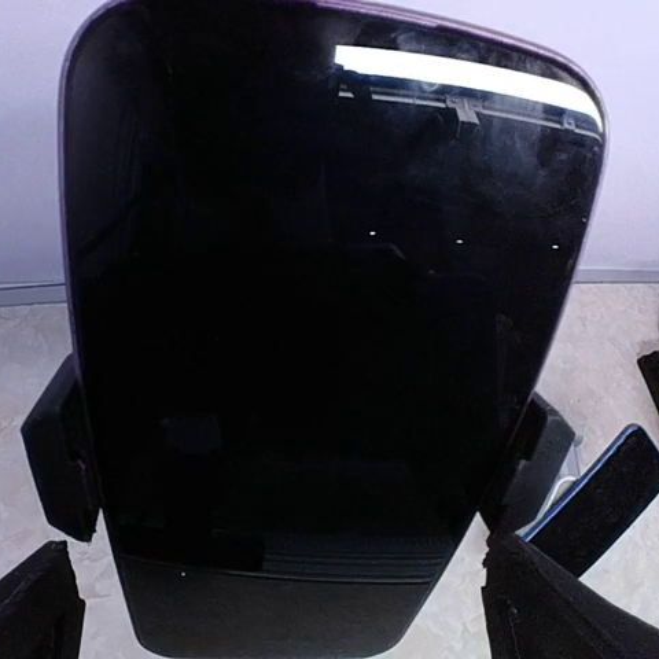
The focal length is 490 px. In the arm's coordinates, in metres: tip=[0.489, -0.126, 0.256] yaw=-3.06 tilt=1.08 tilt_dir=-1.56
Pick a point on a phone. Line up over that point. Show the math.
Phone: pixel (328, 343)
Spot straight below the gripper: (275, 575)
Error right in the image ~ 0.004 m
Error up in the image ~ 0.031 m
Image right, in the arm's axes = (cos(yaw), sin(yaw)) = (cos(-3.06), sin(-3.06)) = (-0.997, -0.082)
Image up, in the arm's axes = (-sin(yaw), cos(yaw)) = (0.082, -0.997)
Move = error right * image right + error up * image up = 0.004 * (-0.997, -0.082) + 0.031 * (0.082, -0.997) = (-0.001, -0.031) m
Goal = tip + move = (0.489, -0.126) + (-0.001, -0.031) = (0.488, -0.157) m
Length of the move = sqrt((-0.001)**2 + (-0.031)**2) = 0.031 m
Already lined up (within 0.02 m)? 0.031 >= 0.02, so no
